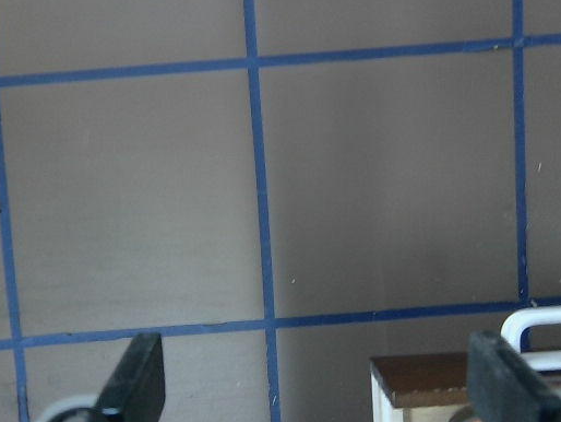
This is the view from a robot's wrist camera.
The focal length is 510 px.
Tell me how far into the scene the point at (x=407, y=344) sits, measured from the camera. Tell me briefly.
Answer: I'd say 48.0 cm.
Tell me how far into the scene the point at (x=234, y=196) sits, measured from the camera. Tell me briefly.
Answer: I'd say 47.1 cm.
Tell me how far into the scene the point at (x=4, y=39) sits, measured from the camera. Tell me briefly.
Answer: I'd say 46.0 cm.
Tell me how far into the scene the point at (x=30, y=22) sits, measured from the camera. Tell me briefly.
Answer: I'd say 45.9 cm.
